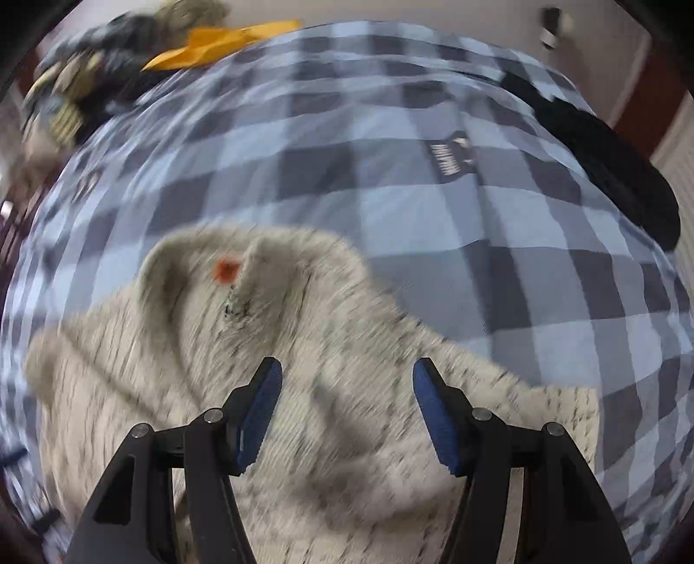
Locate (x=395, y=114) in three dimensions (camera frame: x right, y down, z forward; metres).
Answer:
(0.070, -0.258, 0.312)

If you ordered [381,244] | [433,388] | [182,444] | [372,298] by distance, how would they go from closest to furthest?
[182,444]
[433,388]
[372,298]
[381,244]

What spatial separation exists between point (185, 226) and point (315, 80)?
35.7 centimetres

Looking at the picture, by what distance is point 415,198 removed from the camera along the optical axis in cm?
25.0

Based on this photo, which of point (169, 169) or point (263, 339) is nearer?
point (263, 339)

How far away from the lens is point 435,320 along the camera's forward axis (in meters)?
0.207

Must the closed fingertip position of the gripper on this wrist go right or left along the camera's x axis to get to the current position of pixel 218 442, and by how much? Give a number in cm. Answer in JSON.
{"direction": "left", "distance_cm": 4.0}

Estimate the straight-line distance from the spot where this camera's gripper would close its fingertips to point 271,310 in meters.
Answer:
0.081

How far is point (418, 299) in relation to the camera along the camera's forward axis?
0.216 meters

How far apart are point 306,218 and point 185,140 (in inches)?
11.97

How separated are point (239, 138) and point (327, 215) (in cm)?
20.5

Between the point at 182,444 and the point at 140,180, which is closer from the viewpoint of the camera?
the point at 182,444

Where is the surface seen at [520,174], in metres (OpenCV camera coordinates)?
(0.233, -0.163, 0.274)

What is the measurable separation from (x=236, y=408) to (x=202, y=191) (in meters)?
0.287

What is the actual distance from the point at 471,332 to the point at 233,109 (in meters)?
0.481

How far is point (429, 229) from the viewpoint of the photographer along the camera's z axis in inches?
9.36

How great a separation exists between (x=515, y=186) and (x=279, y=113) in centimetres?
34.9

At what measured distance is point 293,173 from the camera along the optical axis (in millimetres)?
271

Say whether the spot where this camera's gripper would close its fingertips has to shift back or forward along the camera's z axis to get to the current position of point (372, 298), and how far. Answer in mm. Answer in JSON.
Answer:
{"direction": "forward", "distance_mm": 42}

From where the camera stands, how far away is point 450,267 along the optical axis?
0.224 metres

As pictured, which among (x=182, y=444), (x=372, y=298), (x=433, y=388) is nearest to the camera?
(x=182, y=444)

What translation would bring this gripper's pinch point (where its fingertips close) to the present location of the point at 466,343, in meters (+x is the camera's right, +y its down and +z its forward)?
(0.096, 0.002, 0.069)

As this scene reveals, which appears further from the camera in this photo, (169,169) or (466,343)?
(169,169)

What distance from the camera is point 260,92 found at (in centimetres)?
36.2

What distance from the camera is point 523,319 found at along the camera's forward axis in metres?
0.204

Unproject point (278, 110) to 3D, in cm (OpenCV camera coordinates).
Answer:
(-10.6, -28.6, 33.0)

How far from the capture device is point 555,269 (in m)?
0.223
